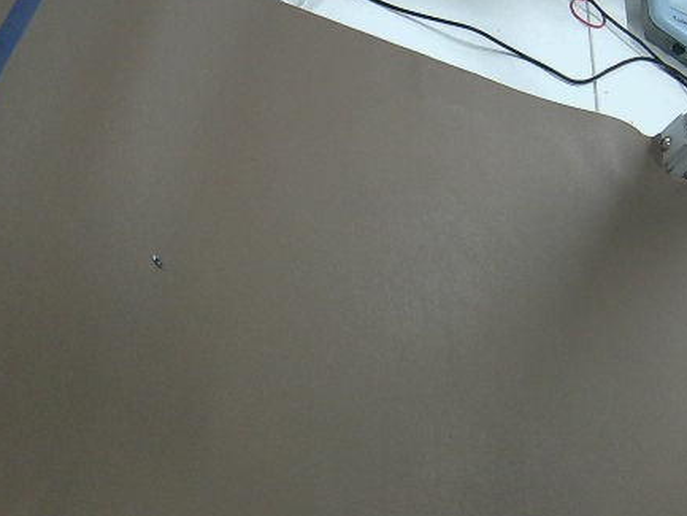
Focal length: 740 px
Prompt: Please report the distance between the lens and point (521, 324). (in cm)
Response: It's roughly 36 cm from the lens.

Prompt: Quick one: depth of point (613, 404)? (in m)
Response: About 0.35 m.

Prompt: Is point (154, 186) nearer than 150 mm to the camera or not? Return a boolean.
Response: False

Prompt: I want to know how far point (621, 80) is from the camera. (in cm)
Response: Somewhere near 68 cm.

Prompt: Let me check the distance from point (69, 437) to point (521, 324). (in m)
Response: Around 0.21 m.

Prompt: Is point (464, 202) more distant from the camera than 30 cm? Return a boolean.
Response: True

